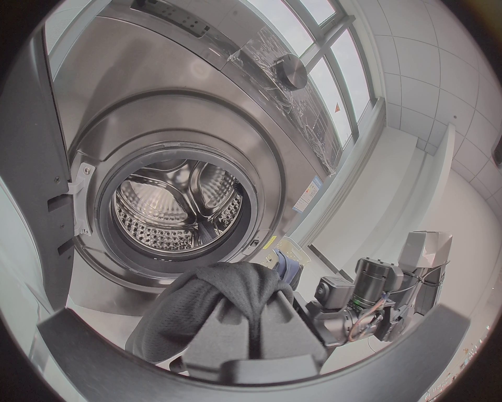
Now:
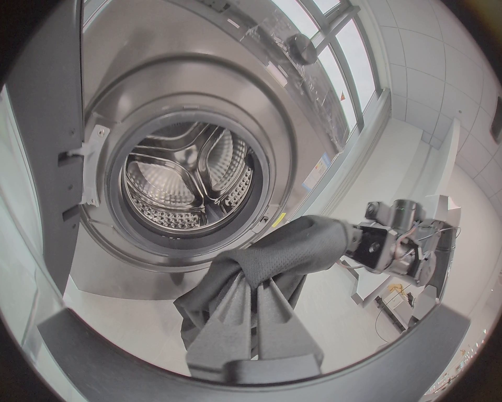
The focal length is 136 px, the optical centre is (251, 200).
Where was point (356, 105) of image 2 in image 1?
[350, 115]
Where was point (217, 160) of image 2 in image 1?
[210, 178]
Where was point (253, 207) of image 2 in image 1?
[243, 232]
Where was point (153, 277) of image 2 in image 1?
[146, 295]
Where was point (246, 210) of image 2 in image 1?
[236, 234]
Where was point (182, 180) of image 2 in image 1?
[175, 199]
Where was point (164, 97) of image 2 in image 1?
[146, 135]
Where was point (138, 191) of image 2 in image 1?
[131, 209]
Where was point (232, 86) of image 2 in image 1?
[215, 119]
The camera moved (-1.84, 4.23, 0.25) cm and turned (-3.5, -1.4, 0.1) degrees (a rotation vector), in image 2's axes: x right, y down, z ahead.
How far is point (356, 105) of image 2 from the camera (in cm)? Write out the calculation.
Match in image 1: (350, 115)
Lens distortion: too large to triangulate
Depth ~ 129.3 cm
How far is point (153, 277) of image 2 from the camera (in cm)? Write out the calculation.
Match in image 1: (146, 295)
Lens distortion: too large to triangulate
Depth ~ 28.5 cm
